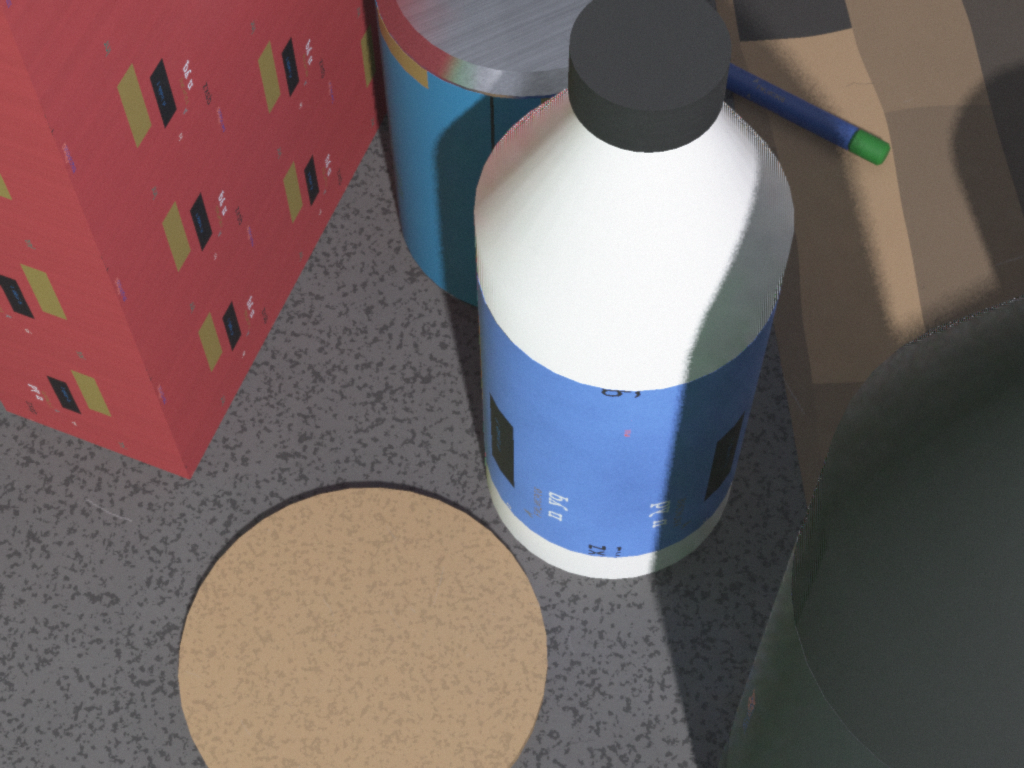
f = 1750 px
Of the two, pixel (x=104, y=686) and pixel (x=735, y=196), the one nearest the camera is pixel (x=735, y=196).
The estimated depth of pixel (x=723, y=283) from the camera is 35.4 cm.
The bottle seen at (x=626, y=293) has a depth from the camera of 35.0 cm.
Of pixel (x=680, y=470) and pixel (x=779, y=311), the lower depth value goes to pixel (x=680, y=470).
